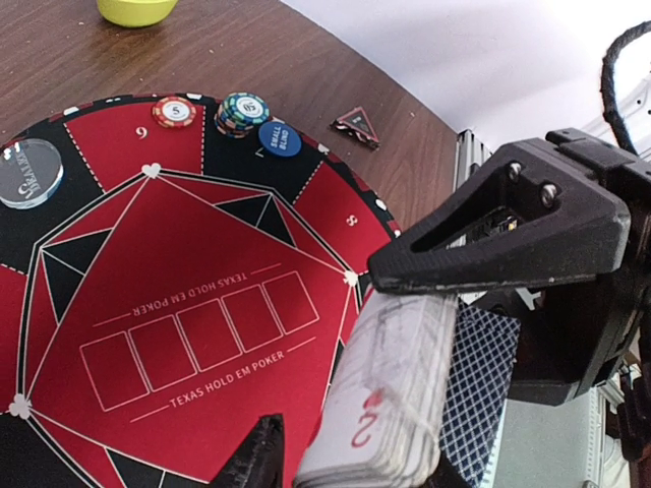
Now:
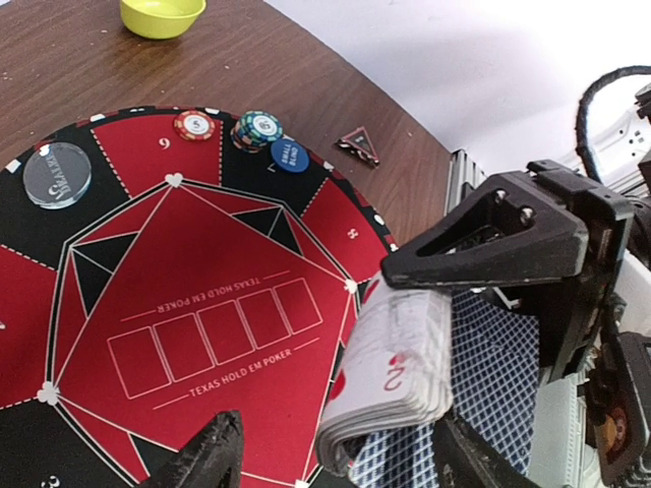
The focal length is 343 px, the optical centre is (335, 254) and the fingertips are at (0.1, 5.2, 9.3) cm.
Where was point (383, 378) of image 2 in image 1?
[354, 428]
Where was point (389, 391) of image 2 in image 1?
[355, 448]
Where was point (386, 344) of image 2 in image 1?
[365, 377]
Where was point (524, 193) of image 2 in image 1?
[545, 166]
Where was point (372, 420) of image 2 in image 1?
[341, 482]
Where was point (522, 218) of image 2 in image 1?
[544, 197]
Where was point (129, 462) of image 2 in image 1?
[107, 479]
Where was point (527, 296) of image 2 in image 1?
[552, 296]
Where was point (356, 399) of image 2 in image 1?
[324, 453]
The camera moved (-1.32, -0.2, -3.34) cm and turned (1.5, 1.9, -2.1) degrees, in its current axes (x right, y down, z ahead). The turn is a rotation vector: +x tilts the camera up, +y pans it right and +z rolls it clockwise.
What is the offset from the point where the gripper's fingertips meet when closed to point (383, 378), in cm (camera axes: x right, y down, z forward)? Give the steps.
Same point in image 1: (354, 428)
Lens distortion: significant, but it mostly cancels in the depth
Without the rotation = (354, 428) rotated by (-1.5, -1.9, 2.1) degrees = (336, 440)
Disparity in y = 440 - 378 = 62 px
Pixels from centre = 440 - 254 = 186 px
Depth = (focal length * move down - pixels from centre * move ahead) / disparity = (343 * (-0.2) - 186 * (-3.34)) / 62 = (-68.6 - (-621.24)) / 62 = 552.64 / 62 = 8.9 cm
Right of the camera ≈ 1.3 cm
Down from the camera ≈ 3.4 cm
Offset = (right, down, depth) - fingertips = (1.3, 3.4, 8.9) - (0.1, 5.2, 9.3) = (1.2, -1.8, -0.4) cm
Between the fingers? no
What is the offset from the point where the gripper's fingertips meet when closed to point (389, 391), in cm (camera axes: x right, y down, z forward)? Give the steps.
Same point in image 1: (355, 448)
Lens distortion: significant, but it mostly cancels in the depth
Without the rotation = (355, 448) rotated by (-1.5, -1.9, 2.1) degrees = (336, 460)
Disparity in y = 460 - 391 = 69 px
Pixels from centre = 460 - 254 = 206 px
Depth = (focal length * move down - pixels from centre * move ahead) / disparity = (343 * (-0.2) - 206 * (-3.34)) / 69 = (-68.6 - (-688.04)) / 69 = 619.44 / 69 = 9.0 cm
Right of the camera ≈ 1.5 cm
Down from the camera ≈ 3.8 cm
Offset = (right, down, depth) - fingertips = (1.5, 3.8, 9.0) - (0.1, 5.2, 9.3) = (1.4, -1.4, -0.3) cm
Between the fingers? maybe
